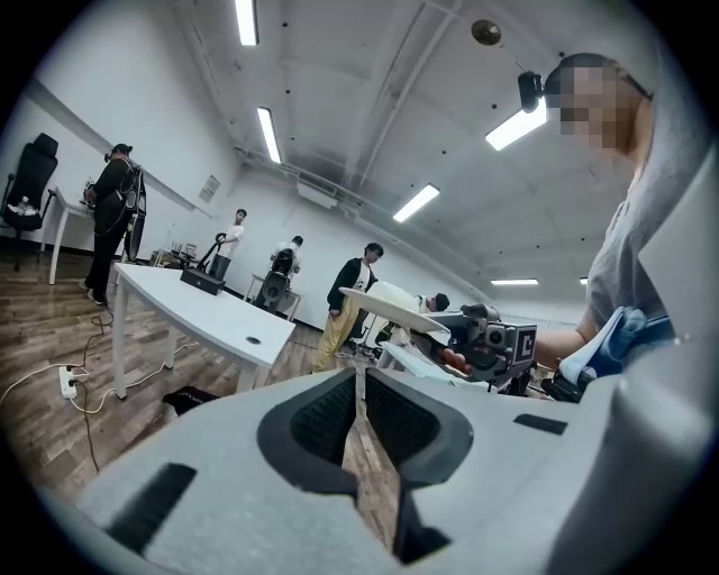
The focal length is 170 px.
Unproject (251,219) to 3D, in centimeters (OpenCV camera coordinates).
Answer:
(-266.1, -166.9, 362.1)

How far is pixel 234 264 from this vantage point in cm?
353.0

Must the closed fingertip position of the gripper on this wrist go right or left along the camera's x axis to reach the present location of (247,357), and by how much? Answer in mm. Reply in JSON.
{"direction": "left", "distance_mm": 379}

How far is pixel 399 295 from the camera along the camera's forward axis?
223mm

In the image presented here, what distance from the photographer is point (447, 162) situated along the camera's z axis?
7.354 feet

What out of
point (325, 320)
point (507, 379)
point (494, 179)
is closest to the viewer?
point (507, 379)

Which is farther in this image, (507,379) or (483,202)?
(483,202)

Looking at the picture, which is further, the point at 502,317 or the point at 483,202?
the point at 502,317

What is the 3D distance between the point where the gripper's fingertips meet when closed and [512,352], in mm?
227

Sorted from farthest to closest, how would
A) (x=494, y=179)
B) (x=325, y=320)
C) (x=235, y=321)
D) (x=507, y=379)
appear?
(x=325, y=320) > (x=494, y=179) > (x=235, y=321) > (x=507, y=379)

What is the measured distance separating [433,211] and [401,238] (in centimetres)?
102.6

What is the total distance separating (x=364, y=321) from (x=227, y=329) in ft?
11.888

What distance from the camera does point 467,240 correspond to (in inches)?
159.50

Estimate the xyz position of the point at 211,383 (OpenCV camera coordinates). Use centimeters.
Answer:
(-114.6, 75.2, 96.8)

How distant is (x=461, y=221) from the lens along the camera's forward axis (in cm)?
348.6

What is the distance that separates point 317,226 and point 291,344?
2806 mm

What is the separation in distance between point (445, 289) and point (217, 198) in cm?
653.7

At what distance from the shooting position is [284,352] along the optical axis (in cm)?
220.1

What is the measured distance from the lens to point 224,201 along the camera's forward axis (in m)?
3.423

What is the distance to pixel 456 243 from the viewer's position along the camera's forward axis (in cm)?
439.2

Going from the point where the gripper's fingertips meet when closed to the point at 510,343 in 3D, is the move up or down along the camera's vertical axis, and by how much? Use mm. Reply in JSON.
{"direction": "down", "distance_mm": 29}

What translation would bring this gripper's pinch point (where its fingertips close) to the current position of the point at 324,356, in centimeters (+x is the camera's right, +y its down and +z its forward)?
(-40.0, 72.6, 169.5)

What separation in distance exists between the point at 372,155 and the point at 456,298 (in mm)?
4397

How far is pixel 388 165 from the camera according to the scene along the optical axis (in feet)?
9.268

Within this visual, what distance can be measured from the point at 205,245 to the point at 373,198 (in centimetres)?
441.9

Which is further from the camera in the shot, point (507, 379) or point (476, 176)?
point (476, 176)

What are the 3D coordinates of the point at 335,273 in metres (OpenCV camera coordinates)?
(-0.572, -0.329, 4.040)
